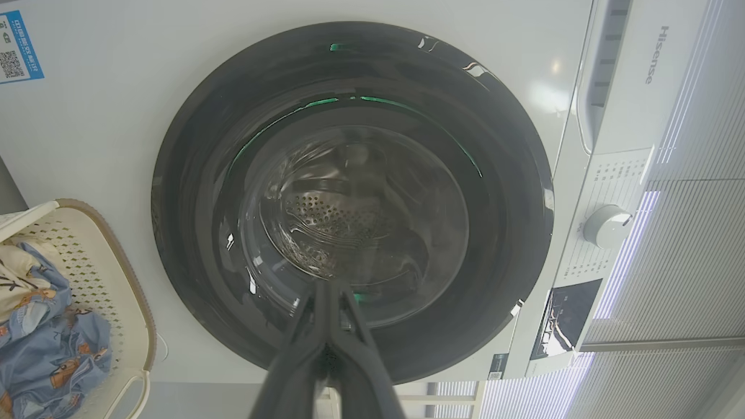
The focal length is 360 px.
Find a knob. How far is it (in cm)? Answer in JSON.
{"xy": [605, 226], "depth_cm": 43.6}
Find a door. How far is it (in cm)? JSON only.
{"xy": [524, 190], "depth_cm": 38.9}
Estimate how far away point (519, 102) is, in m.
0.345
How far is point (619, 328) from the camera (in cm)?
183.6
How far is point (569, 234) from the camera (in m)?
0.457
